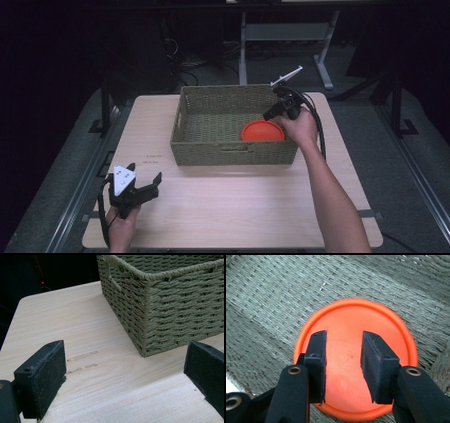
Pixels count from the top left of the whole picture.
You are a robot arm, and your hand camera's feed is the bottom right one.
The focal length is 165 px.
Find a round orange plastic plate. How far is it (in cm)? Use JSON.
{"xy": [388, 332], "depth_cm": 21.0}
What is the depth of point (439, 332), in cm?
21.0
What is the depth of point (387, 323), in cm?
21.2
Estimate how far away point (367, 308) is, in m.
0.221
